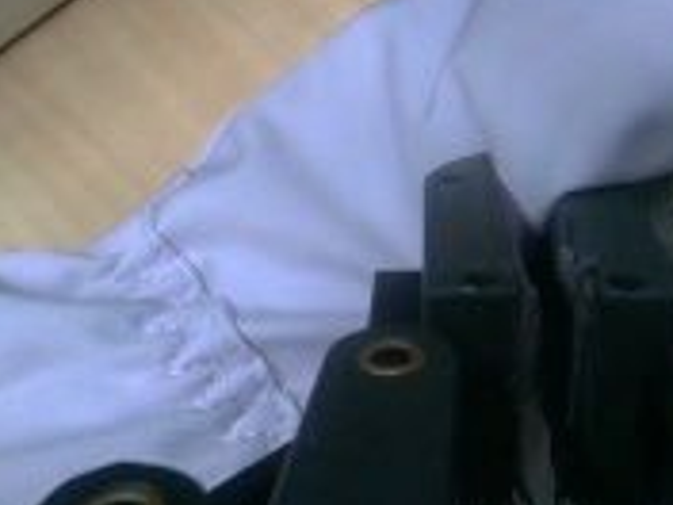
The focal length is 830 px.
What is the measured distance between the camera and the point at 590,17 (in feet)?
0.271

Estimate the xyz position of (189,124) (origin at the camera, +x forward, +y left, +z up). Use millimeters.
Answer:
(220, 37, 33)

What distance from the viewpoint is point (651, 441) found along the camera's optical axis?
7.5cm

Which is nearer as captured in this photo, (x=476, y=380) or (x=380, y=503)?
(x=380, y=503)

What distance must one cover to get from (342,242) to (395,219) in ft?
0.052

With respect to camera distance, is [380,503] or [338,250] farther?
[338,250]

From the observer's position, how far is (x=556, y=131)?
3.40 inches

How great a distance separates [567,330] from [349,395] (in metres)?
0.025

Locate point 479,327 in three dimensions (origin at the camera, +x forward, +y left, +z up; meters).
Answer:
(0.075, -0.013, -0.007)

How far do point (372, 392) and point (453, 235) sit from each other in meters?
0.023

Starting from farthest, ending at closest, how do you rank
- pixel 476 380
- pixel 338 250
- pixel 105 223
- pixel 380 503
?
pixel 105 223, pixel 338 250, pixel 476 380, pixel 380 503

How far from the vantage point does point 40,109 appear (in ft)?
0.754

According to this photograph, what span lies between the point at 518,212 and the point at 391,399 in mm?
34

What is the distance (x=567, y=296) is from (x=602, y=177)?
0.049 ft

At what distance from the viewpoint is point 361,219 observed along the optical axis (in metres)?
0.135

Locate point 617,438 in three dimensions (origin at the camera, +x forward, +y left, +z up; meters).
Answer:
(0.076, -0.026, -0.017)

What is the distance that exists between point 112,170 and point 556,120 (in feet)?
0.505

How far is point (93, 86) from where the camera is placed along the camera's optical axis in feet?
0.755

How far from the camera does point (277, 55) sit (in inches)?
8.83

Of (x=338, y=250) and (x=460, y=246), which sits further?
(x=338, y=250)

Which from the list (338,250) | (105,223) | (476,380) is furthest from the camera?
(105,223)

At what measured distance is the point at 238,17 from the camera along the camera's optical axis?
0.761ft

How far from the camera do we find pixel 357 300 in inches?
5.53
